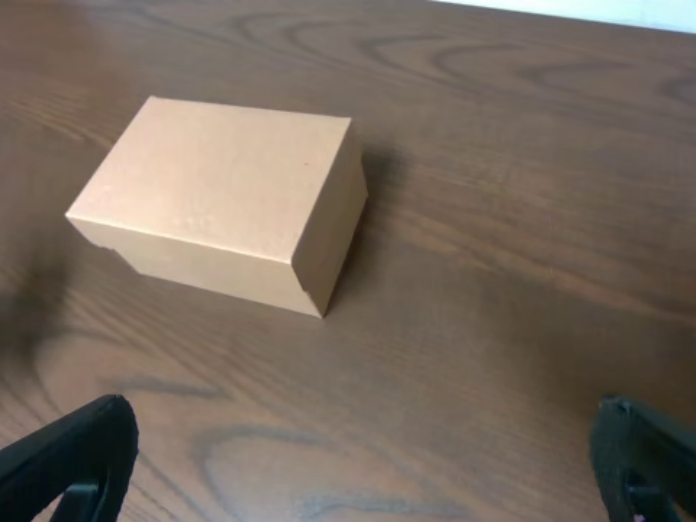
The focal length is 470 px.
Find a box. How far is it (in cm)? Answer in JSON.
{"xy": [222, 197], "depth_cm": 34.2}
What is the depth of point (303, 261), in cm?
32.7
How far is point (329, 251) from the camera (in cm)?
37.6
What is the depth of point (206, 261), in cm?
35.5
